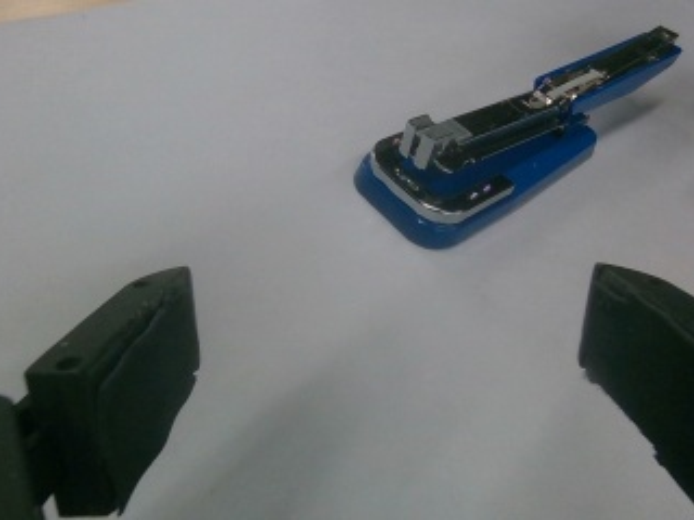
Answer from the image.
Q: ok so the spot at pixel (46,317) and the spot at pixel (625,66), which one is further away from the camera in this shot
Options: the spot at pixel (46,317) | the spot at pixel (625,66)
A: the spot at pixel (625,66)
Q: Work out how far the spot at pixel (178,144) is from the camera's viewpoint.
Options: 10 centimetres | 22 centimetres | 14 centimetres
A: 22 centimetres
Q: As seen in the photo, which lies farther from the camera: the spot at pixel (417,204) or the spot at pixel (259,24)?
Options: the spot at pixel (417,204) | the spot at pixel (259,24)
A: the spot at pixel (259,24)
Q: What's the z-distance of the spot at pixel (467,100) from the camera?
Options: 10 centimetres | 27 centimetres | 17 centimetres | 6 centimetres
A: 27 centimetres
Q: For the log: distance between the spot at pixel (467,100) and the spot at pixel (417,204)?
Options: 34 centimetres | 7 centimetres | 20 centimetres | 12 centimetres
A: 12 centimetres
Q: Compute the depth of the spot at pixel (376,267) in camera coordinates.
Options: 9 centimetres | 19 centimetres
A: 19 centimetres
